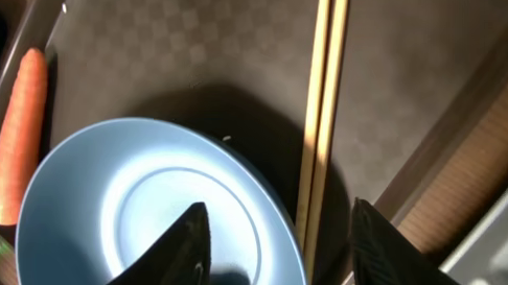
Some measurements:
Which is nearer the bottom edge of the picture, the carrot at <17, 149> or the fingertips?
The fingertips are closer to the bottom edge than the carrot at <17, 149>.
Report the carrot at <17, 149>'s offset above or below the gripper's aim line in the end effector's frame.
You'd move 66 mm down.
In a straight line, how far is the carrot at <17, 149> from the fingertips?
About 261 mm from the carrot at <17, 149>.
